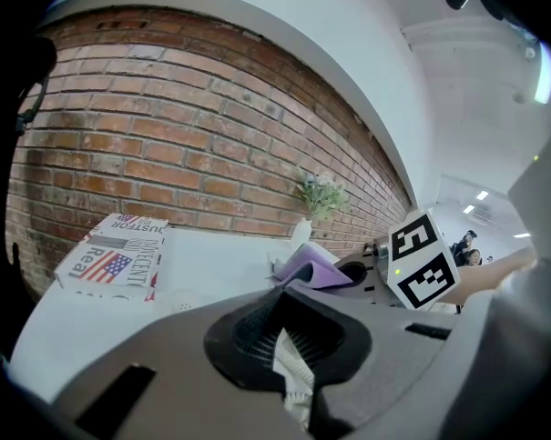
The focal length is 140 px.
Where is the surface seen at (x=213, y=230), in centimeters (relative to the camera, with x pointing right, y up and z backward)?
(-21.1, -3.5, -44.6)

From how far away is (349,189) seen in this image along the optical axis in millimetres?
713

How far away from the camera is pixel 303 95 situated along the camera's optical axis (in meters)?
0.41

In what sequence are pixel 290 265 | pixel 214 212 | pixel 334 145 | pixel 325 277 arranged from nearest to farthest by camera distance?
pixel 325 277 → pixel 290 265 → pixel 214 212 → pixel 334 145

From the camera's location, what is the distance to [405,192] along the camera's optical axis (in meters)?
1.32

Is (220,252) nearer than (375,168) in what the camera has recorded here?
Yes

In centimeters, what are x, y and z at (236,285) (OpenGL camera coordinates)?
(-8.0, -13.5, -26.0)

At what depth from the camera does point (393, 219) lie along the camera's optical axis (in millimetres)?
1346

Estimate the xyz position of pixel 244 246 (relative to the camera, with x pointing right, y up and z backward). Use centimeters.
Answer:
(-9.9, -8.6, -42.9)

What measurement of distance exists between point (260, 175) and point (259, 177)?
1.1 centimetres

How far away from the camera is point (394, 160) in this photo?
75.2 centimetres

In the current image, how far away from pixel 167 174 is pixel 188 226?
0.17 meters

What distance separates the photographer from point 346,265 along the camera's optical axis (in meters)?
0.20

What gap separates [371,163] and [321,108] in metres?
0.52

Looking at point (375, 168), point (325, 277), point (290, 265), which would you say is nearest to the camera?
point (325, 277)

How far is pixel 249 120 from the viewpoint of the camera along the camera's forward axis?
1.229 feet

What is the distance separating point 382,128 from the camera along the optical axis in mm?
514

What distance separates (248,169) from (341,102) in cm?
56.1

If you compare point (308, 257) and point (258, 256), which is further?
point (258, 256)

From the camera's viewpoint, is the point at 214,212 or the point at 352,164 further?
the point at 352,164

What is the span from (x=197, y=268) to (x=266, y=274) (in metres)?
0.16

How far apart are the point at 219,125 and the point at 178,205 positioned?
10.65 inches

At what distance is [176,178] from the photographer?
1.116ft
